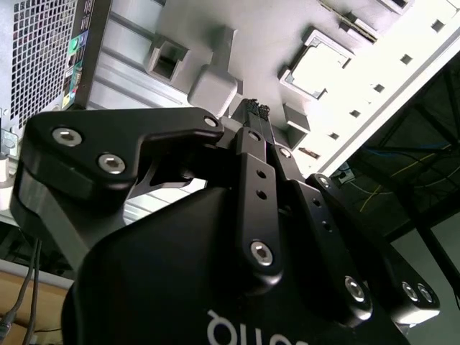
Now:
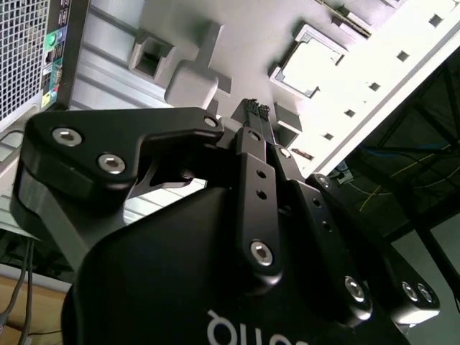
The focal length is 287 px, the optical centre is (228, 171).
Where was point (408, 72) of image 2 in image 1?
[411, 74]
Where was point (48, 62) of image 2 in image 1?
[70, 65]
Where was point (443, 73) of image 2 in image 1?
[444, 74]
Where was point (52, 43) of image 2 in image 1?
[74, 47]
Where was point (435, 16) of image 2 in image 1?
[438, 21]
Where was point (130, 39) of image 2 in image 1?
[147, 44]
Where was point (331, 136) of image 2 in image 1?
[337, 136]
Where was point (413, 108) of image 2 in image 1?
[414, 109]
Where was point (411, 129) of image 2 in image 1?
[412, 129]
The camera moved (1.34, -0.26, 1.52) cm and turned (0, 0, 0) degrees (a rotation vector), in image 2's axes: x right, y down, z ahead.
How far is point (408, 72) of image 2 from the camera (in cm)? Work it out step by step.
Match in image 1: (411, 74)
Lens distortion: small
Corrected for the turn = (411, 74) rotated by (0, 0, 0) degrees = (411, 74)
Disparity in x = 411 - 408 = 3 px, too small to triangulate
Depth: about 31.5 cm
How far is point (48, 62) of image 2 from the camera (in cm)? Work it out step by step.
Match in image 1: (70, 65)
Lens distortion: small
Corrected for the turn = (70, 65) rotated by (0, 0, 0) degrees = (70, 65)
Disparity in x = 70 - 48 = 22 px
Pixels from centre = 70 - 228 = -158 px
Depth = (focal length * move right - pixels from centre * move ahead) / disparity = (287 * 1.34 - (-158) * 1.52) / 22 = (384.58 - (-240.16)) / 22 = 624.74 / 22 = 28.4 cm
